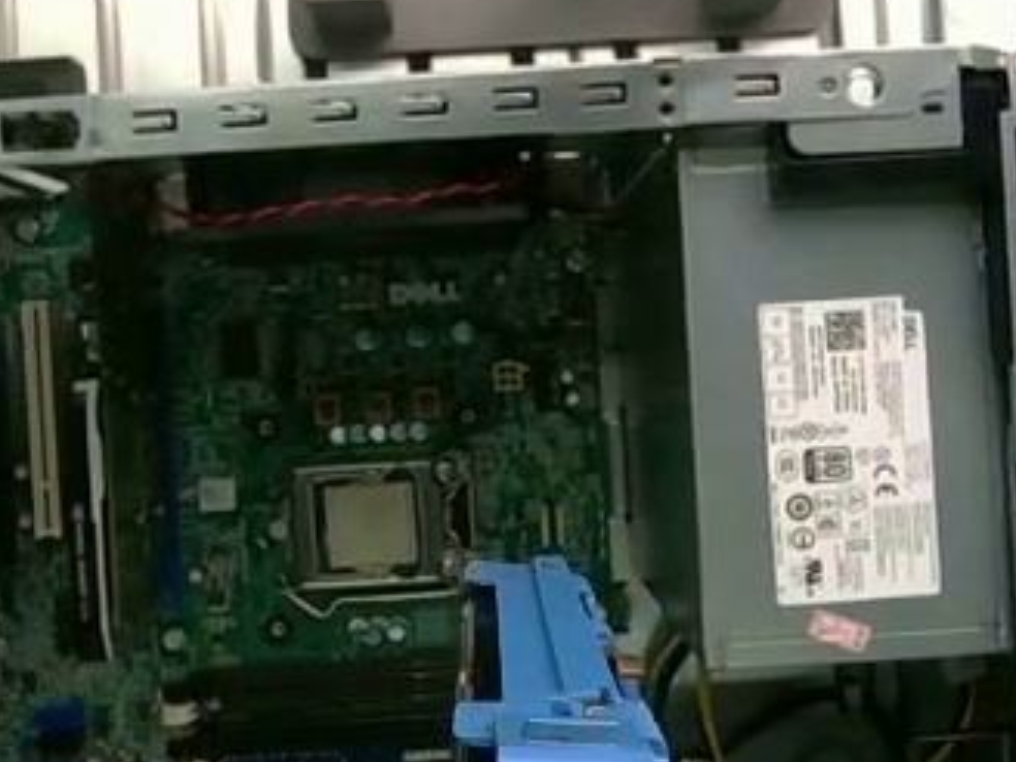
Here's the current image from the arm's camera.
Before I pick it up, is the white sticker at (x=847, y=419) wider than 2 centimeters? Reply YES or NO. YES
